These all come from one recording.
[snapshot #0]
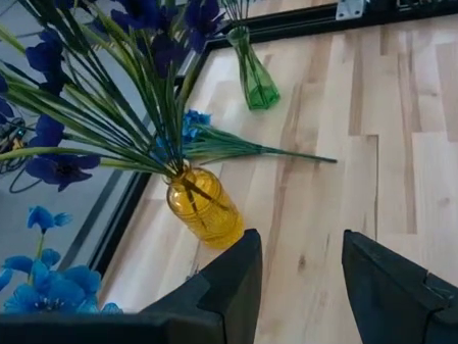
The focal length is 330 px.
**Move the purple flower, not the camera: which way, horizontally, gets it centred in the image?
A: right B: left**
A

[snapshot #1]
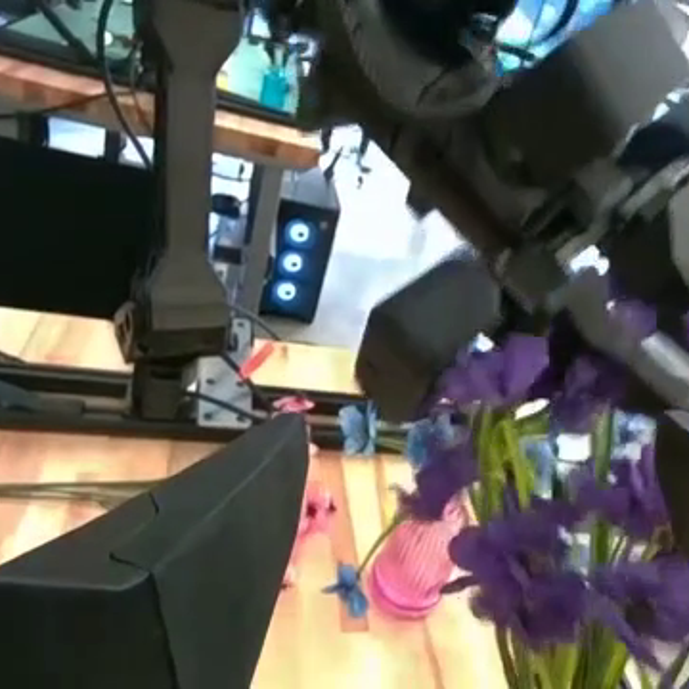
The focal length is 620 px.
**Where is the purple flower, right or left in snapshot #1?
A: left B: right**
B

